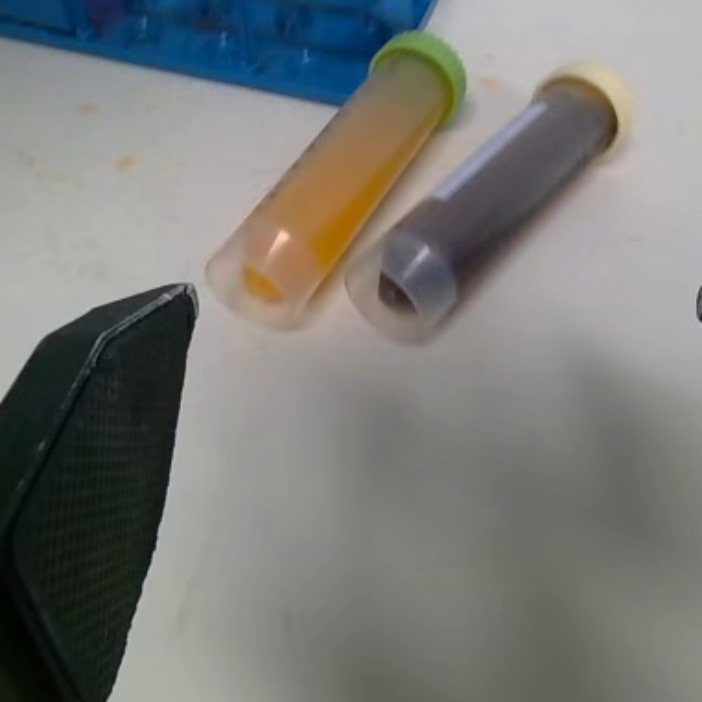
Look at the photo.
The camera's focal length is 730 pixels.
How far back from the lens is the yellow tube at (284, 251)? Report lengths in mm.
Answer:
197 mm.
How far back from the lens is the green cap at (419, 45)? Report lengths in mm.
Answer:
248 mm.
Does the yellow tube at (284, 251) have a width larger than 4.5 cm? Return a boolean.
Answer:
false
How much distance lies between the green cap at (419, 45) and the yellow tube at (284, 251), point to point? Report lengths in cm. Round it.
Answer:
About 10 cm apart.
